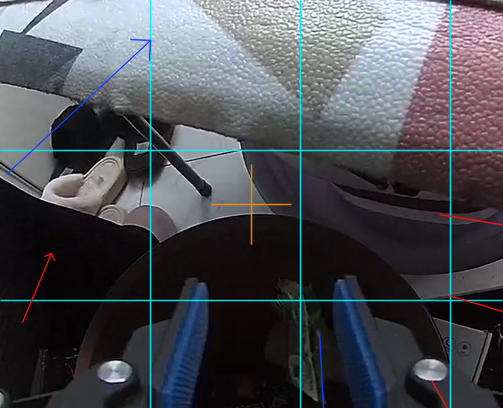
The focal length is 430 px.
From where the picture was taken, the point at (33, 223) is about 331 mm away.
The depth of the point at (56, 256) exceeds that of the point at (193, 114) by 190 mm.
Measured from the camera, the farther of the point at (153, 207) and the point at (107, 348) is the point at (153, 207).
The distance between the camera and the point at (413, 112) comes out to 109 mm.
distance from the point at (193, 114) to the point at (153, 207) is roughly 628 mm
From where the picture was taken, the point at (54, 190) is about 786 mm away.
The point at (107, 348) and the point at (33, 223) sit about 124 mm from each other.
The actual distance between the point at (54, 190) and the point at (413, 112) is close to 805 mm.
